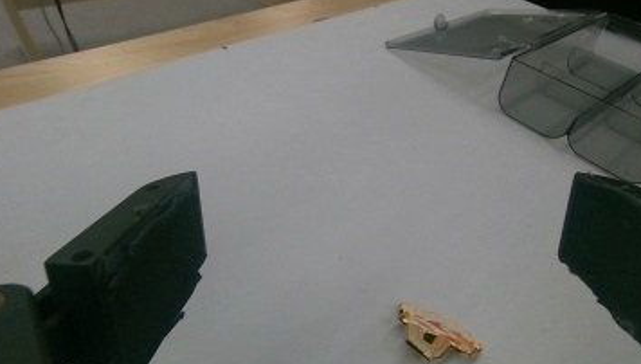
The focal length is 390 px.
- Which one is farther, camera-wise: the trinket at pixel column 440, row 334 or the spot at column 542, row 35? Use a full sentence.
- Comparing the trinket at pixel column 440, row 334 with the spot at column 542, row 35, the object at greater depth is the spot at column 542, row 35.
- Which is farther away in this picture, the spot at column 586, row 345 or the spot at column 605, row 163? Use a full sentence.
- Looking at the spot at column 586, row 345 and the spot at column 605, row 163, the one further back is the spot at column 605, row 163.
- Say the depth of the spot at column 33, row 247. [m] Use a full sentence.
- The depth of the spot at column 33, row 247 is 0.199 m.
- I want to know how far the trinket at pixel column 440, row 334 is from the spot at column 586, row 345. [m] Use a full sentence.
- A string stretched from the trinket at pixel column 440, row 334 to the spot at column 586, row 345 would measure 0.072 m.
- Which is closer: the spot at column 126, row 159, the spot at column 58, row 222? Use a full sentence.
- Out of the spot at column 126, row 159 and the spot at column 58, row 222, closest to the camera is the spot at column 58, row 222.
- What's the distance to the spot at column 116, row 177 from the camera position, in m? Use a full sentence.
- Measured from the camera, the spot at column 116, row 177 is 0.237 m away.
